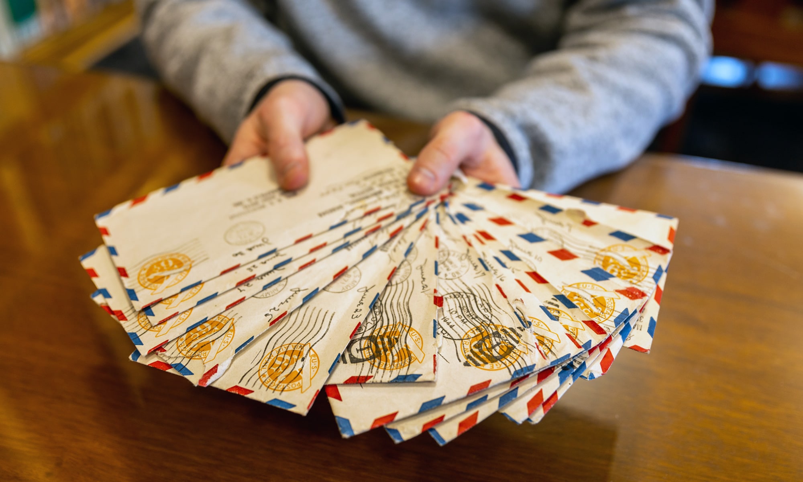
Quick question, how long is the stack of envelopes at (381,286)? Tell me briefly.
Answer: About 28.0 cm, I think.
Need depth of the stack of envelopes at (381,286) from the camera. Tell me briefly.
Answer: About 31.4 cm from the camera.
